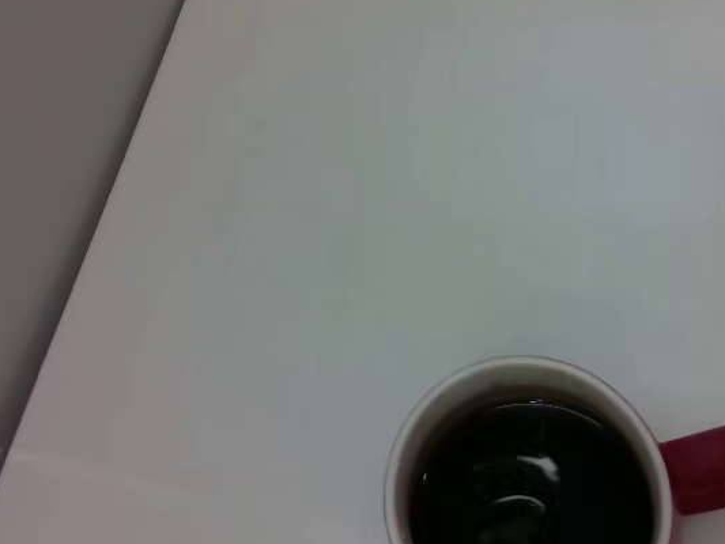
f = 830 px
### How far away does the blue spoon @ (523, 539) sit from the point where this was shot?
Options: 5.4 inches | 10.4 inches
10.4 inches

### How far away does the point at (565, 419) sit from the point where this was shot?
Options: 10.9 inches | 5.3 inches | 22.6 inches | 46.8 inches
10.9 inches

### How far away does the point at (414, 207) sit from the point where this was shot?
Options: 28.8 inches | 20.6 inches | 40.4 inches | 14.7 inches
14.7 inches

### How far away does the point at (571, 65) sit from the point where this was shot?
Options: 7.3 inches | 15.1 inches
15.1 inches

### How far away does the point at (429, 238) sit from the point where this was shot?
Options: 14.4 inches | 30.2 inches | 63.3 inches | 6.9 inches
14.4 inches

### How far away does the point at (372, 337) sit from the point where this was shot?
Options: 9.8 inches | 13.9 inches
13.9 inches

